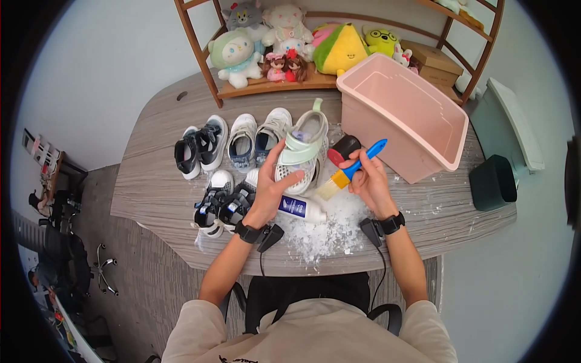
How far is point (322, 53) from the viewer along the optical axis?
46.7 cm

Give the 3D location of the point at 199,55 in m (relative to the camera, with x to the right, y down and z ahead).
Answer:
(-0.281, -0.370, 0.392)

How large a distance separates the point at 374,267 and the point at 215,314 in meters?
0.371

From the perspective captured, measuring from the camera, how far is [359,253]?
1.331 ft

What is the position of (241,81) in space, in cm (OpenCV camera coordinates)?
(-17.7, -33.2, 52.7)

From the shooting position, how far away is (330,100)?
0.542 meters

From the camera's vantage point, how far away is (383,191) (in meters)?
0.335

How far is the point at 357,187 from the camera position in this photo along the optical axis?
34.2 cm

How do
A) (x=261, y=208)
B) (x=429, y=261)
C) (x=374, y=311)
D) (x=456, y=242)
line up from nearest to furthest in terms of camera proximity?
1. (x=261, y=208)
2. (x=456, y=242)
3. (x=374, y=311)
4. (x=429, y=261)

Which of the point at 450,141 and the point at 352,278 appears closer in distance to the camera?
the point at 450,141

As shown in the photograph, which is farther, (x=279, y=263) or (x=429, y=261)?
(x=429, y=261)

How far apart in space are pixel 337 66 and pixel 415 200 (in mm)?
454

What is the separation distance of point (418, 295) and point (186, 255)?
60.5 cm

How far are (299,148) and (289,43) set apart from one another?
0.435m

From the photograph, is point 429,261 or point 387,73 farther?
point 429,261

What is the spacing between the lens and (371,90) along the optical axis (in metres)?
0.510

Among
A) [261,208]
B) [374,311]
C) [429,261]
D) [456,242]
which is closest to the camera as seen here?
[261,208]

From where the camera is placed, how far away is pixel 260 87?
533mm

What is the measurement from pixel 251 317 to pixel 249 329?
0.066 m

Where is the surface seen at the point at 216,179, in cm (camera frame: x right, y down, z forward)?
(-20.8, -0.8, 45.4)

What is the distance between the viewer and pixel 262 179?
34.8cm

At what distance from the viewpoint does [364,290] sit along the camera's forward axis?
0.577m

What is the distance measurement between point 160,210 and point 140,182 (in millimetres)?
179
